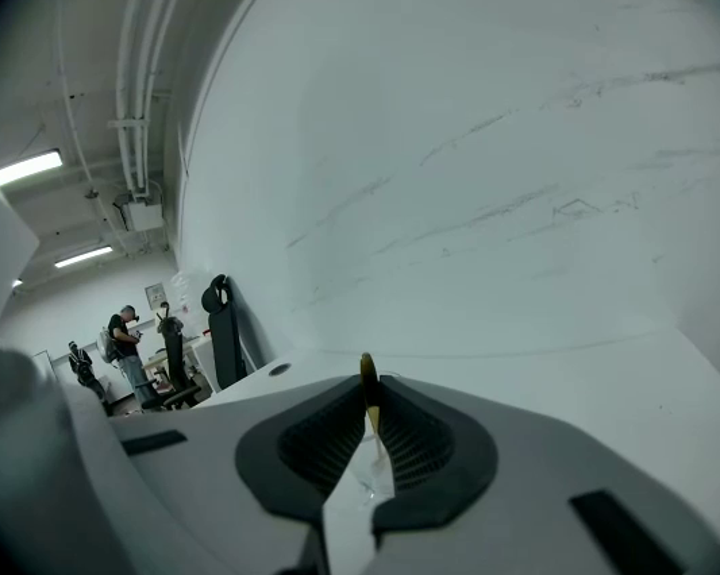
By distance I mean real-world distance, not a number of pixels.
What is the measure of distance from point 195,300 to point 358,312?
1.38m

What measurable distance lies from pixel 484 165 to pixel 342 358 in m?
0.48

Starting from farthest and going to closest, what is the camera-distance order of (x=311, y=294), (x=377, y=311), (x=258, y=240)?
(x=258, y=240) > (x=311, y=294) > (x=377, y=311)

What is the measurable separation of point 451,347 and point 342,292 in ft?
0.82

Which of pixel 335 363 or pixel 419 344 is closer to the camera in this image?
pixel 419 344

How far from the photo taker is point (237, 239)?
0.78 metres

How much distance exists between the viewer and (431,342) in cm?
34.1

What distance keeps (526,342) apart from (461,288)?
126 mm

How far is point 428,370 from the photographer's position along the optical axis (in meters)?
0.32

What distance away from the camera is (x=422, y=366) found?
0.34m

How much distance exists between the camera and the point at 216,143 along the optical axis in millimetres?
729

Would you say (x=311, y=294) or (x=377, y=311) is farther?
(x=311, y=294)

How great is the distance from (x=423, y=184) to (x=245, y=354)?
147.8cm

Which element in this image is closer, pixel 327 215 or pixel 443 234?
pixel 443 234

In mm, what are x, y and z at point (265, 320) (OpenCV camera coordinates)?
(-401, 141, 829)

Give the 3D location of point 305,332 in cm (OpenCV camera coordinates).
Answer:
(-16.8, 14.0, 62.1)

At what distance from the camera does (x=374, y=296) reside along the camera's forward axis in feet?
1.28

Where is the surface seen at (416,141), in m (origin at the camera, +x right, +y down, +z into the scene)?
(0.079, -0.212, 0.247)

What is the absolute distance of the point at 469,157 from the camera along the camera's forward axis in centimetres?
21.3

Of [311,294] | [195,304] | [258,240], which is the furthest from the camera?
[195,304]

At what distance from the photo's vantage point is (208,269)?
1379mm

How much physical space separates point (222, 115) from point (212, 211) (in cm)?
49.5

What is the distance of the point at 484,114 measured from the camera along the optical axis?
0.18 m
